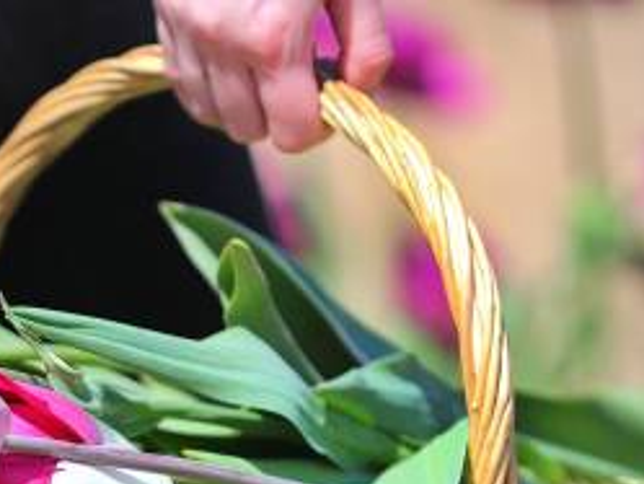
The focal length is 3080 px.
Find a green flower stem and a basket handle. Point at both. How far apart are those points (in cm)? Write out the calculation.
Green flower stem: pixel (200, 477), depth ≈ 102.9 cm
Basket handle: pixel (409, 187), depth ≈ 107.5 cm
Difference in the image plane ≈ 12.6 cm
Depth difference = 107.5 - 102.9 = 4.6 cm
Distance = sqrt(difference in the image plane^2 + depth difference^2) = sqrt(12.6^2 + 4.6^2) = 13.4 cm
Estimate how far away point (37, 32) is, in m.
1.25
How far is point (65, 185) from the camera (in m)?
1.29
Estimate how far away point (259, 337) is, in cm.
117.6
